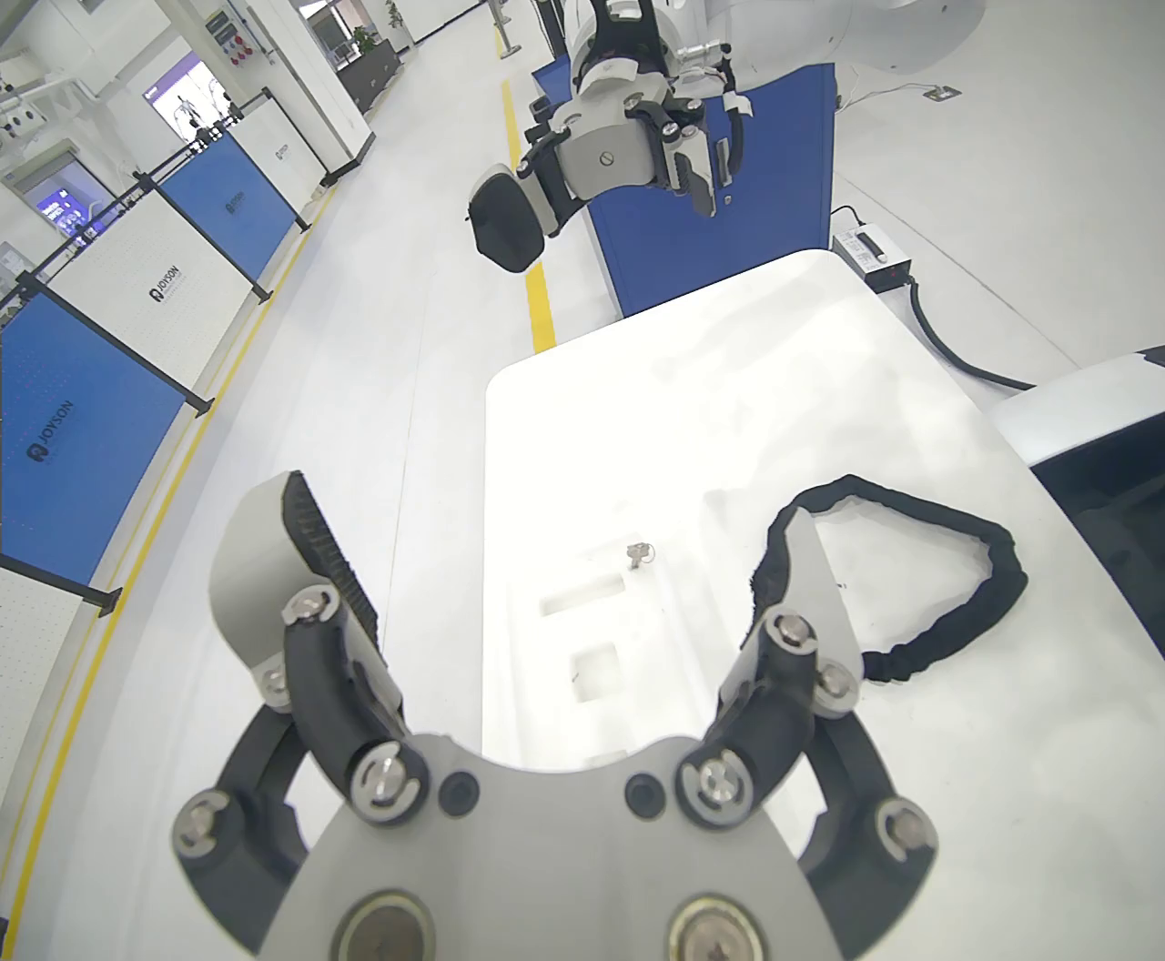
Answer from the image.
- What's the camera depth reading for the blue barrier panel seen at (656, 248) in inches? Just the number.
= 46.5
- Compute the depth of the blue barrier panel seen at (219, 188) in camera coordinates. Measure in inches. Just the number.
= 137.6
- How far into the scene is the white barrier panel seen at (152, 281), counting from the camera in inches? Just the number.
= 109.3
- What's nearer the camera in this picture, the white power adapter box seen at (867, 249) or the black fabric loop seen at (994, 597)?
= black fabric loop
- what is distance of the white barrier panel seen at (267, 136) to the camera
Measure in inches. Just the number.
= 163.8
